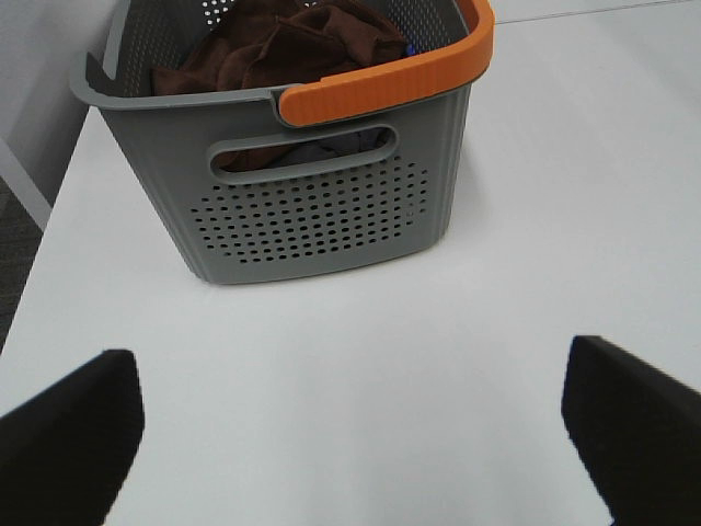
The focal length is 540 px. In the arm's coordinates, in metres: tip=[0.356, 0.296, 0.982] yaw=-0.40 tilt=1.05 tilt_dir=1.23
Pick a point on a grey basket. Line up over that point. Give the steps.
Grey basket: at (318, 231)
Spot straight below the gripper: below the picture
Gap right in the picture ≈ -0.037 m
Gap up in the picture ≈ 0.208 m
Picture right, in the arm's axes = (cos(yaw), sin(yaw)) = (cos(-0.40), sin(-0.40)) = (0.921, -0.389)
Picture up, in the arm's axes = (-sin(yaw), cos(yaw)) = (0.389, 0.921)
Move = gap right × picture right + gap up × picture up = -0.037 × (0.921, -0.389) + 0.208 × (0.389, 0.921) = (0.047, 0.206) m
Goal = tip + move = (0.356, 0.296) + (0.047, 0.206) = (0.403, 0.502) m
Length of the move = √(0.047² + 0.206²) = 0.211 m
Already lined up (within 0.02 m)? 0.211 ≥ 0.02, so no
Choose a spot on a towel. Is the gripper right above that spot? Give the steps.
Towel: at (289, 49)
Spot straight below the gripper: below the picture
Gap right in the picture ≈ -0.063 m
Gap up in the picture ≈ 0.380 m
Picture right, in the arm's axes = (cos(yaw), sin(yaw)) = (cos(-0.40), sin(-0.40)) = (0.921, -0.389)
Picture up, in the arm's axes = (-sin(yaw), cos(yaw)) = (0.389, 0.921)
Move = gap right × picture right + gap up × picture up = -0.063 × (0.921, -0.389) + 0.380 × (0.389, 0.921) = (0.090, 0.374) m
Goal = tip + move = (0.356, 0.296) + (0.090, 0.374) = (0.446, 0.670) m
Length of the move = √(0.090² + 0.374²) = 0.385 m
Lined up (within 0.02 m)? 0.385 ≥ 0.02, so no
